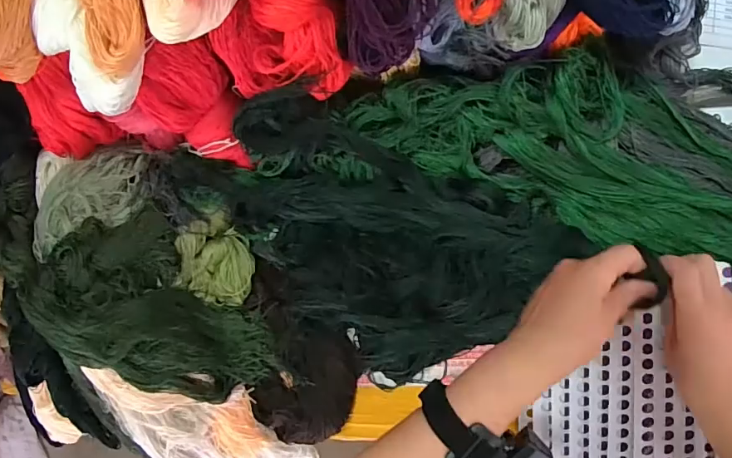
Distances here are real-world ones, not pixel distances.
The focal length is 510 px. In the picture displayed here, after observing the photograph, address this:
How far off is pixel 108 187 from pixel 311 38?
27.0cm

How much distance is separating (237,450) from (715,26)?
2.143 ft

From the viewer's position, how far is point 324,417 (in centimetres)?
51.1

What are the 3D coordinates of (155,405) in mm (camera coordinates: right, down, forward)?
(-231, 165, 482)

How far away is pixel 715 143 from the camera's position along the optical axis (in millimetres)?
359

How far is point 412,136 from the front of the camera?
42.0cm

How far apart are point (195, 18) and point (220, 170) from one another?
198 mm

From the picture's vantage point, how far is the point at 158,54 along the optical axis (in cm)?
37.2

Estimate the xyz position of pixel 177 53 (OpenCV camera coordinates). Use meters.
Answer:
(-0.159, -0.140, 0.374)

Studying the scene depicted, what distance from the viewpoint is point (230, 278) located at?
51.6 centimetres

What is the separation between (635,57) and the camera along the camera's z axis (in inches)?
15.01

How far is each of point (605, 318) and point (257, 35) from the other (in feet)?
1.115

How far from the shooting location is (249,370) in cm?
52.3

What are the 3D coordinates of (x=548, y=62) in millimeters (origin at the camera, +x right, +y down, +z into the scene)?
(133, -136, 372)

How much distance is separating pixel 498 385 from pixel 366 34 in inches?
9.94

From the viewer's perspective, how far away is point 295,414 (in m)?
0.517

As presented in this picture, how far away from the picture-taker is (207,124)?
0.421m

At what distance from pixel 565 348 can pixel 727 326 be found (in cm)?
13.3
